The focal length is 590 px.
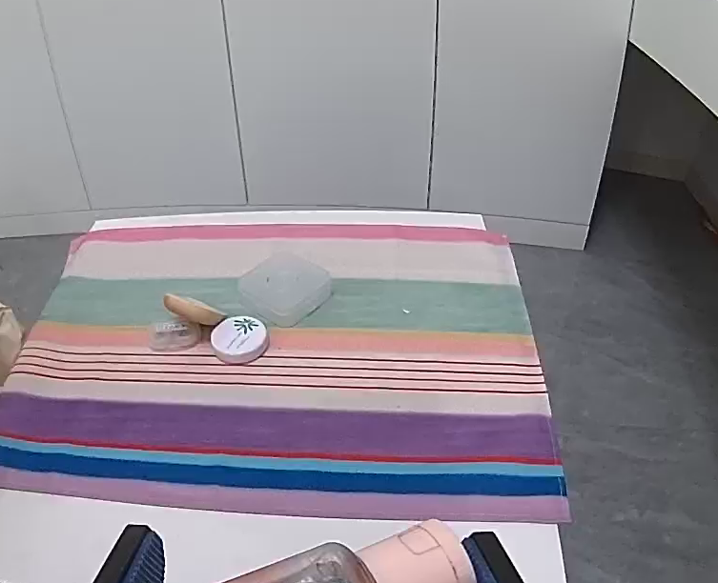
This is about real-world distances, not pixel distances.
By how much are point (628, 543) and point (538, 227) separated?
2.870ft

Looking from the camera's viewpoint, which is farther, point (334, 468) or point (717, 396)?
point (717, 396)

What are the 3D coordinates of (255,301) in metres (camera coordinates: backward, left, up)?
(-0.616, 0.109, -0.010)

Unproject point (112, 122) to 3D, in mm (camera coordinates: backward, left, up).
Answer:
(-1388, 621, 459)

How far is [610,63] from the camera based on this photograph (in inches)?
47.63

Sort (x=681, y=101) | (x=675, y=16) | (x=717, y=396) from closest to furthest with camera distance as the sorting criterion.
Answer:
(x=675, y=16) → (x=717, y=396) → (x=681, y=101)

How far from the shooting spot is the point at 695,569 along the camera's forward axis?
82.6cm

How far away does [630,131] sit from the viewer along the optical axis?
1888mm

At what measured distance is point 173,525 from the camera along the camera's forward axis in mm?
428

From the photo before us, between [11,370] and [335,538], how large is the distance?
399 millimetres

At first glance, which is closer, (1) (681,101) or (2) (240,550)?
(2) (240,550)

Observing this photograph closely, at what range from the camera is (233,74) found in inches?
51.54

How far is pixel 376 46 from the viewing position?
49.18 inches

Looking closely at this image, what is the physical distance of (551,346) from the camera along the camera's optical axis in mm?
1249

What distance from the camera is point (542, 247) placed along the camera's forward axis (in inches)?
60.79

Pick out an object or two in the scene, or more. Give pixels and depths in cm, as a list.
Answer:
- white tin (240, 338): 57.7 cm
- translucent case (285, 286): 62.8 cm
- striped cloth (274, 446): 49.3 cm

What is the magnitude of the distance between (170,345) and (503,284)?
381mm

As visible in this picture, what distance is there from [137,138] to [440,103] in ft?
2.49
